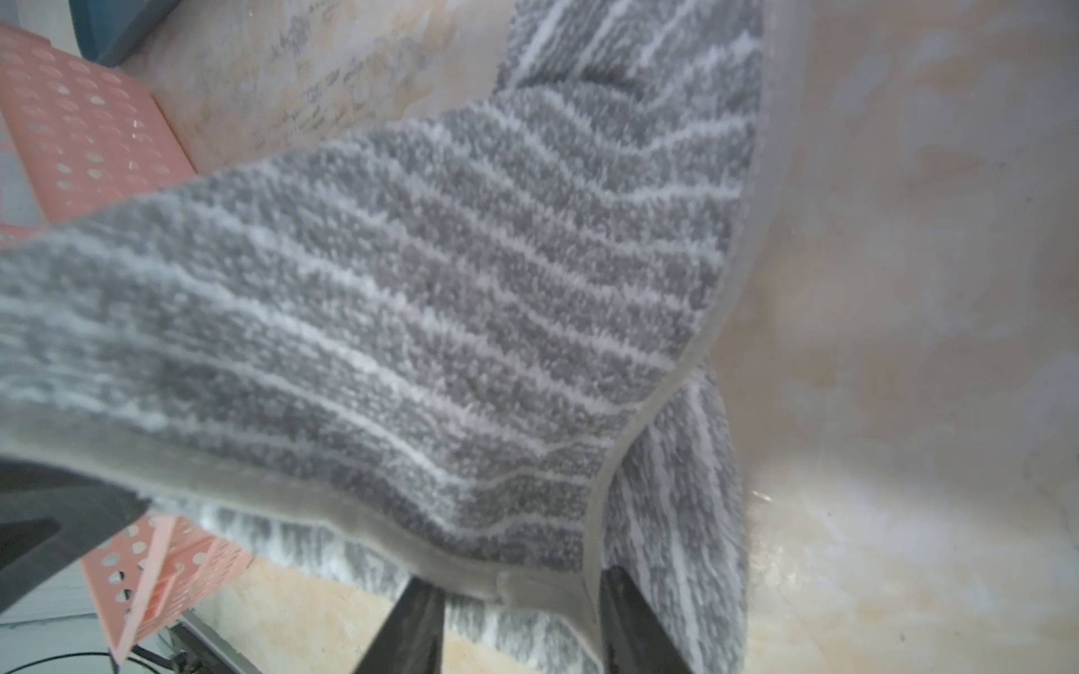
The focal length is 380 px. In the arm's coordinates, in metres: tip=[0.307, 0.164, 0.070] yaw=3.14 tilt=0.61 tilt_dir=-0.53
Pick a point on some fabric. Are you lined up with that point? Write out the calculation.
Fabric: at (368, 342)
Spot straight below the gripper: (613, 467)
Gap right in the image ≈ -0.019 m
Gap up in the image ≈ 0.054 m
Image right, in the arm's axes = (cos(yaw), sin(yaw)) = (cos(3.14), sin(3.14)) = (-1.000, 0.002)
Image up, in the arm's axes = (-sin(yaw), cos(yaw)) = (-0.002, -1.000)
Move = gap right · image right + gap up · image up = -0.019 · (-1.000, 0.002) + 0.054 · (-0.002, -1.000) = (0.019, -0.054) m
Goal = tip + move = (0.307, 0.164) + (0.019, -0.054) = (0.326, 0.110) m
Length of the move = √(0.019² + (-0.054)²) = 0.057 m
Lined up (within 0.02 m)? 0.057 ≥ 0.02, so no
